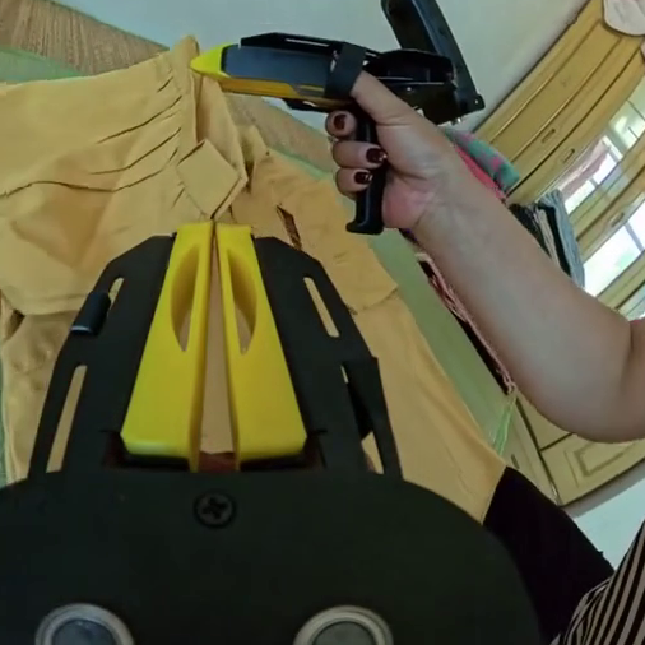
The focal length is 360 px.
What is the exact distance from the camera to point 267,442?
69mm

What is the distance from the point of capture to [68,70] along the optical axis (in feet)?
1.120

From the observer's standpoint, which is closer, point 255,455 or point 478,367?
point 255,455

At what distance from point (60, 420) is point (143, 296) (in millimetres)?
38

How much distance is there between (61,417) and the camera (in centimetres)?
6.1

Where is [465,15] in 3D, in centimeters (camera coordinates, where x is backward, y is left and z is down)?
(-111.9, -71.8, -120.2)

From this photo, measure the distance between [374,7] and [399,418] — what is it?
1.194 meters

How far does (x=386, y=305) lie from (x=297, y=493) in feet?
2.111

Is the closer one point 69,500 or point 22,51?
point 69,500

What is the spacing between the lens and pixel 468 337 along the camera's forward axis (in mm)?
1102

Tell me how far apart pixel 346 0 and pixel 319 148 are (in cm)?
49.8

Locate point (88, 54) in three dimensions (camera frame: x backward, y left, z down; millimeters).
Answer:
(-401, 386, -458)

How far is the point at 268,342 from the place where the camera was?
8.5 cm

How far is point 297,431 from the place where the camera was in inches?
2.83

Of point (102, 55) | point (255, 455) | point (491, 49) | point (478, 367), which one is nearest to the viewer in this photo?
point (255, 455)

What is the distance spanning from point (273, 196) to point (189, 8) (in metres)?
0.595

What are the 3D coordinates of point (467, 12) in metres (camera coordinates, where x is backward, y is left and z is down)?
(-1.102, -0.722, -1.208)

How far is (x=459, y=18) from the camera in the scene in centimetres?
111.6

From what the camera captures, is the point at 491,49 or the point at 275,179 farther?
the point at 491,49

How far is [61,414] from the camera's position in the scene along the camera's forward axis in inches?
2.44

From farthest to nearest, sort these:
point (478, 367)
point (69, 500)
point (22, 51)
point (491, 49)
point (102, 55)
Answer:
point (491, 49)
point (478, 367)
point (102, 55)
point (22, 51)
point (69, 500)

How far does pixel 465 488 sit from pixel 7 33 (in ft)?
3.400

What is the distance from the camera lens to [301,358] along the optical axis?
8.4 cm
